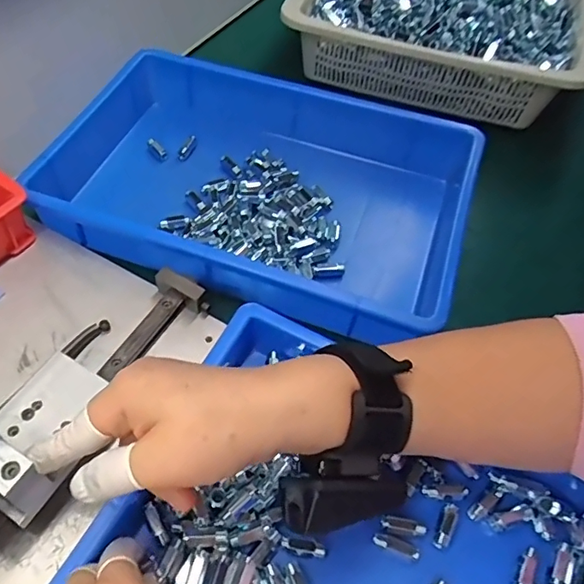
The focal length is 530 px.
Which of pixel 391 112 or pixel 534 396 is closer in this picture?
pixel 534 396

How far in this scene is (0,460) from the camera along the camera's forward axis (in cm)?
26.0

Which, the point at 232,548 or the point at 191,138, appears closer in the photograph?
the point at 232,548

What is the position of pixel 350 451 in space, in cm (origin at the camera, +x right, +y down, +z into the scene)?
(3.0, 8.3, 28.1)

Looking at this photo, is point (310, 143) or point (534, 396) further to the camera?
point (310, 143)

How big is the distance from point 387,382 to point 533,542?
0.595 feet

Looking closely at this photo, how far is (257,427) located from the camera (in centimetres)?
24.5

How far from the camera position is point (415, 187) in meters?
0.572

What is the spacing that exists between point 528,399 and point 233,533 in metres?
0.194

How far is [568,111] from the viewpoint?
1.963ft

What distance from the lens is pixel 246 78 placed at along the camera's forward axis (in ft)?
1.755

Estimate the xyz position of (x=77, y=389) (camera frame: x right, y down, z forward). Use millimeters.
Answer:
(-138, 63, 327)

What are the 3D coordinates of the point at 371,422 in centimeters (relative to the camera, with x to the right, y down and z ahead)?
(3.9, 6.6, 27.1)

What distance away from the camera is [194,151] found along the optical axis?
55.6 centimetres

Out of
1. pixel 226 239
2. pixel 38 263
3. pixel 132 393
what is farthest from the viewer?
pixel 226 239

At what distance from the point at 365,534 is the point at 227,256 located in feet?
0.703

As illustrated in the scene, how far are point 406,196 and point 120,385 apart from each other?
415mm

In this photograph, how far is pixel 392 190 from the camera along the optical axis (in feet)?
1.893

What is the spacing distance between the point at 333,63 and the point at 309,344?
376 millimetres

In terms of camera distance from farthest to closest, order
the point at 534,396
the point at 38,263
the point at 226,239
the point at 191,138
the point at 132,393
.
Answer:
1. the point at 191,138
2. the point at 226,239
3. the point at 38,263
4. the point at 534,396
5. the point at 132,393

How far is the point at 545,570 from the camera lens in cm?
35.3

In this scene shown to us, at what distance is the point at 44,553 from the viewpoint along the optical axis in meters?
0.302
